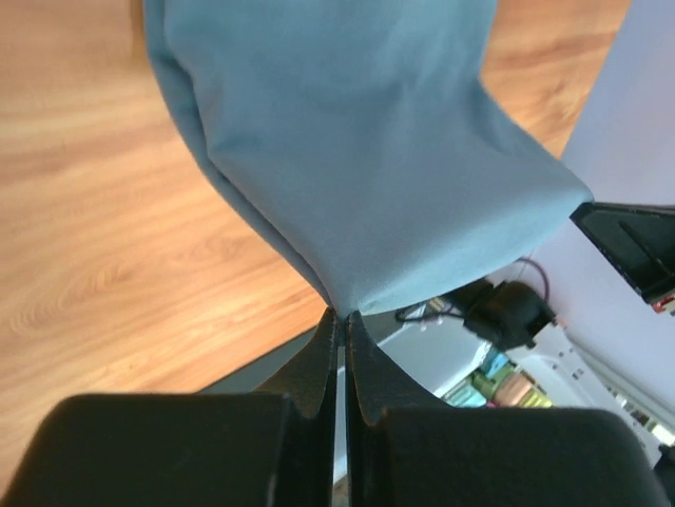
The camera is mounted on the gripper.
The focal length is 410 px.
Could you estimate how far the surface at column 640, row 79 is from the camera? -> 581 mm.
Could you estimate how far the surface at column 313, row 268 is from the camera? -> 165 mm.
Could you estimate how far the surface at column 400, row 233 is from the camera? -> 212 mm.
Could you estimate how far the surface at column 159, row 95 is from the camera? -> 229 mm.
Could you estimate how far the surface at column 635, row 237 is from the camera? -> 297 mm.
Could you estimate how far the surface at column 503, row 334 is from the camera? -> 514 mm.
